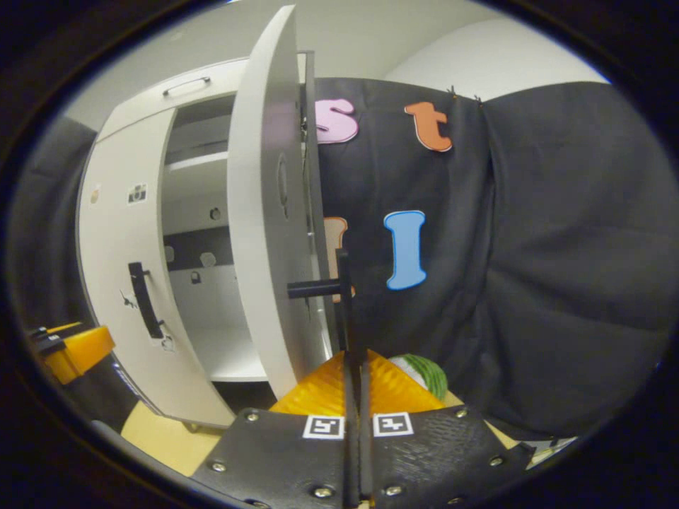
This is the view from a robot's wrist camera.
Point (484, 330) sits 85.5 cm from the camera.
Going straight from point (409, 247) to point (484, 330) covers 64.2 cm.
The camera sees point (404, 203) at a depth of 67.6 cm.
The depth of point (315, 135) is 29.4 cm.
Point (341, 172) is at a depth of 61.2 cm.
